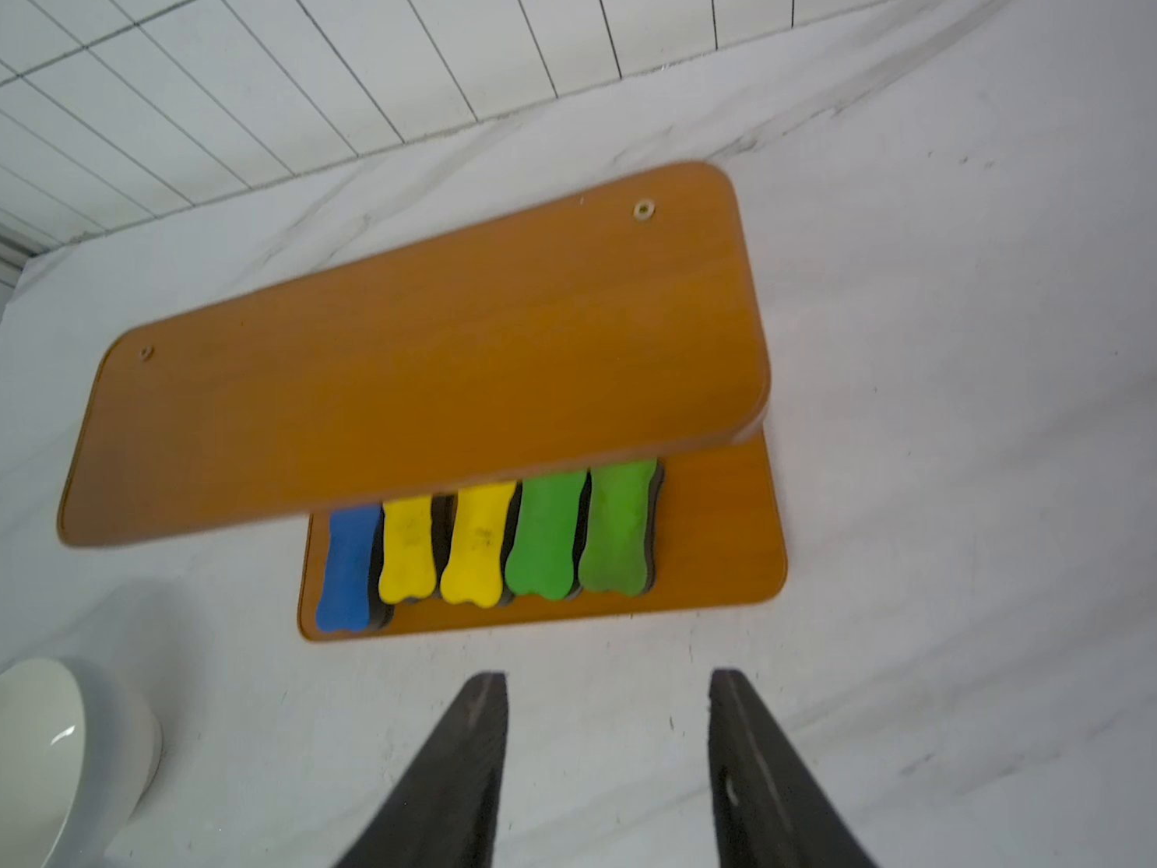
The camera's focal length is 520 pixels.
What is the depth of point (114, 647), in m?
0.38
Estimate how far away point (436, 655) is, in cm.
30.6
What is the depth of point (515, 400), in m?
0.18
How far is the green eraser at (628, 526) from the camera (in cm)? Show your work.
Physical size ≈ 3.5 cm
Edges: (587, 523), (654, 528)
Size in the image = √((654 - 587)² + (528 - 523)²) = 67 px
Depth = focal length × physical size / size in the image = 520 × 3.5 / 67 = 27.2 cm
